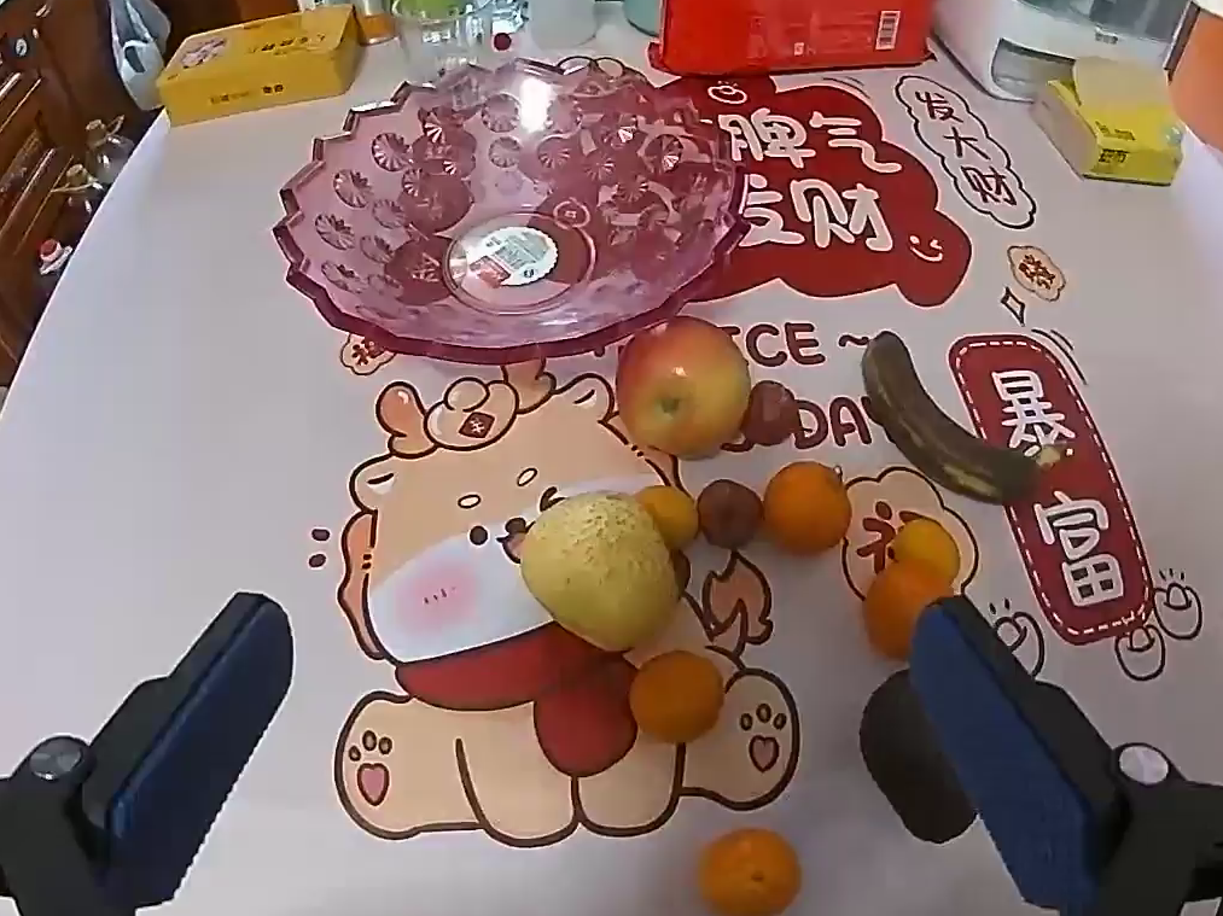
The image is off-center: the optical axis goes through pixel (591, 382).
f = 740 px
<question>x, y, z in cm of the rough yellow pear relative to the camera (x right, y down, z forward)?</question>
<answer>[0.3, 6.7, 28.0]</answer>
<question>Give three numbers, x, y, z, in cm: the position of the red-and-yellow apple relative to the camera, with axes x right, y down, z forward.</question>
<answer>[4.2, -1.0, 35.3]</answer>
